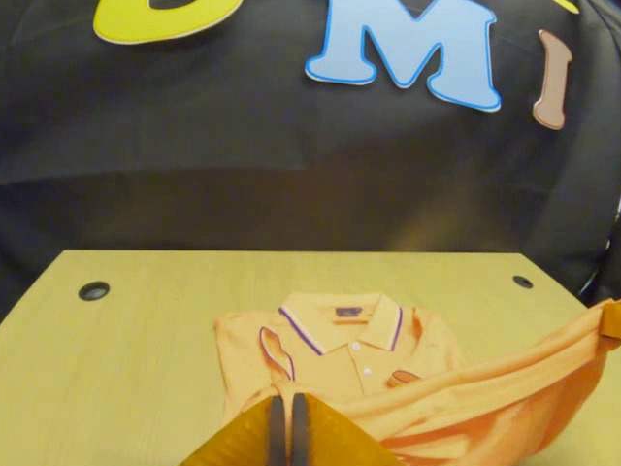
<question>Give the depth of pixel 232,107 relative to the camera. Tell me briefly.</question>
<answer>It's 493 millimetres away.</answer>
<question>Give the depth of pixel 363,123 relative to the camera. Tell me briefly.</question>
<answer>It's 536 millimetres away.</answer>
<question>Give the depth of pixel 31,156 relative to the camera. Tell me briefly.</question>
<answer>It's 433 millimetres away.</answer>
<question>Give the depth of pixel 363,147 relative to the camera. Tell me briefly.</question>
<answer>It's 555 millimetres away.</answer>
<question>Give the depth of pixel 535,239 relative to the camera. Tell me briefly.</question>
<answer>It's 722 millimetres away.</answer>
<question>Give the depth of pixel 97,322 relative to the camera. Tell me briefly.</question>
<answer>It's 365 millimetres away.</answer>
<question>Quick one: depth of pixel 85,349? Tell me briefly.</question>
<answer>The depth is 311 millimetres.</answer>
